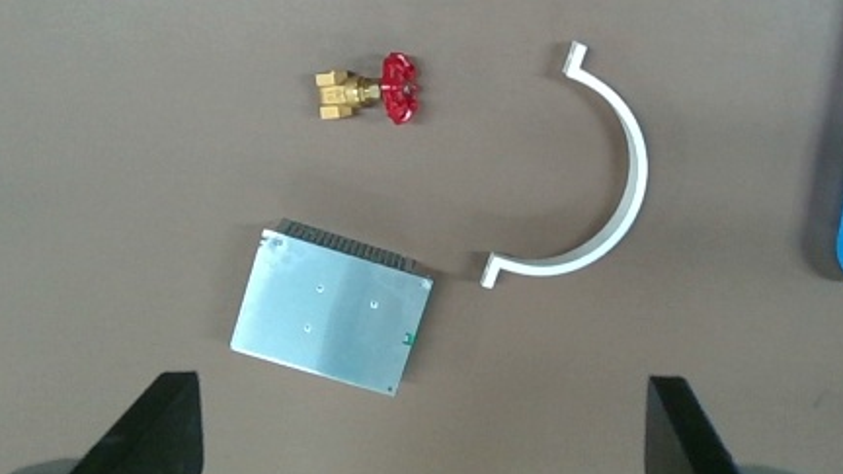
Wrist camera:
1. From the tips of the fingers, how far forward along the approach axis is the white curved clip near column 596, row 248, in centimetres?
Still 40.9 cm.
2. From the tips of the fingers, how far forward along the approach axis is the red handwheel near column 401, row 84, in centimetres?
Still 37.8 cm.
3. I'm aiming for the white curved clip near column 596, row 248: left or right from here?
Should be right.
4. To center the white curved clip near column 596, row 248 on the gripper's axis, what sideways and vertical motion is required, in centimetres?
You'd move 10.5 cm to the right and 6.3 cm down.
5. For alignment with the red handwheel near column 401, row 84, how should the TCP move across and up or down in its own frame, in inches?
Aligning the claw with the red handwheel near column 401, row 84 in the end effector's frame takes 1.6 in to the left and 2.4 in up.
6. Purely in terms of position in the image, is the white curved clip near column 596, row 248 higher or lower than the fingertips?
The white curved clip near column 596, row 248 is higher in the image.
